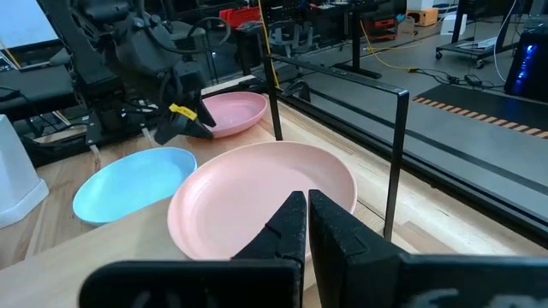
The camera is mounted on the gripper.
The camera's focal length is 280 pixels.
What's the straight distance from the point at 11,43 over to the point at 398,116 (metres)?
Roughly 3.22 m.
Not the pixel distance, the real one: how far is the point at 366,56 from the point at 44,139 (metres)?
About 4.22 m.
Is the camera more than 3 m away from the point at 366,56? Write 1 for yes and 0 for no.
1
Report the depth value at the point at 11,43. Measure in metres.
2.28 m, roughly.
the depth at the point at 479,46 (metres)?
Estimated at 3.43 m.
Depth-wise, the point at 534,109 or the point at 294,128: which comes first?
The point at 294,128.
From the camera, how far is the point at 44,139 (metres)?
Roughly 0.65 m.
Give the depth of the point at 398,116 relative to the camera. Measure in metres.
I'd estimate 0.21 m.
